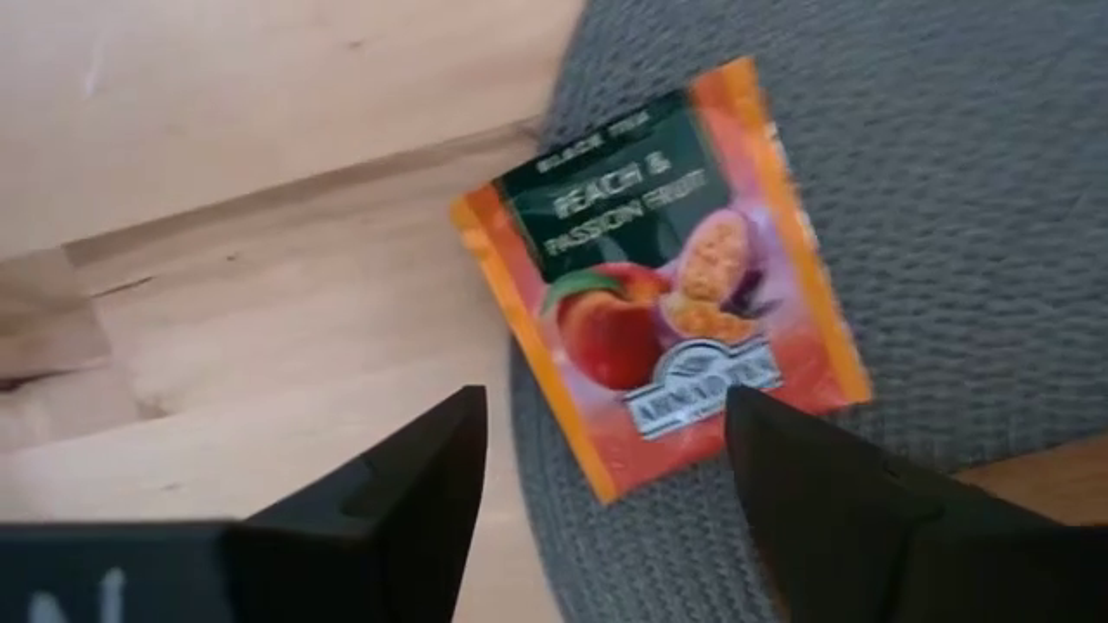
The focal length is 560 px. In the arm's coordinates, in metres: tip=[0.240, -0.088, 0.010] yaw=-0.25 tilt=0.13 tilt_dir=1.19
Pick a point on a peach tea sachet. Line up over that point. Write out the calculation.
Peach tea sachet: pixel (641, 241)
Spot straight below the gripper: (603, 389)
Error right in the picture ≈ 0.007 m
Error up in the picture ≈ 0.033 m
Picture right, in the arm's axes = (cos(yaw), sin(yaw)) = (cos(-0.25), sin(-0.25)) = (0.969, -0.247)
Picture up, in the arm's axes = (-sin(yaw), cos(yaw)) = (0.247, 0.969)
Move = error right × picture right + error up × picture up = 0.007 × (0.969, -0.247) + 0.033 × (0.247, 0.969) = (0.015, 0.030) m
New position = tip + move = (0.240, -0.088) + (0.015, 0.030) = (0.255, -0.058) m
Distance to move = √(0.015² + 0.030²) = 0.034 m
Lined up already (within 0.02 m)? 0.034 ≥ 0.02, so no
